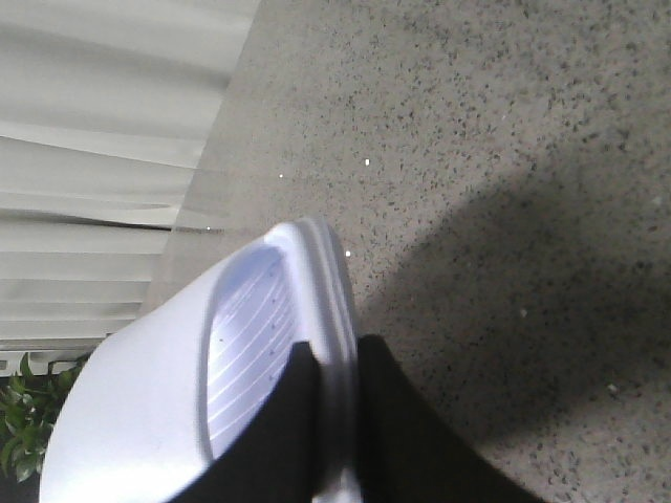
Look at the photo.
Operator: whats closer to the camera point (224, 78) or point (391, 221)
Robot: Point (391, 221) is closer.
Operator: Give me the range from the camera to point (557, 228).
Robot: Roughly 192 mm from the viewpoint.
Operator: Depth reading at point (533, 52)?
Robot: It's 209 mm away.
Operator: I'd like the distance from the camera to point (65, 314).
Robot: Its depth is about 1321 mm.
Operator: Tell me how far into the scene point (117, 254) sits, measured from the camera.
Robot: Roughly 1094 mm.
